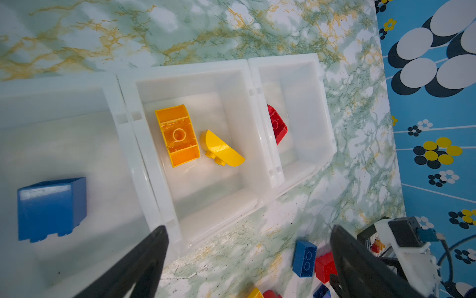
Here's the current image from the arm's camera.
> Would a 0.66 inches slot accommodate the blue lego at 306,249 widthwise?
no
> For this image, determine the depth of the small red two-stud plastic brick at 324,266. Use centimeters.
The small red two-stud plastic brick at 324,266 sits about 31.0 centimeters away.
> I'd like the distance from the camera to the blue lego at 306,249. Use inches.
Roughly 11.7 inches.
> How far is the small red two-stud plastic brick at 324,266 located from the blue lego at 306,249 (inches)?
2.1 inches
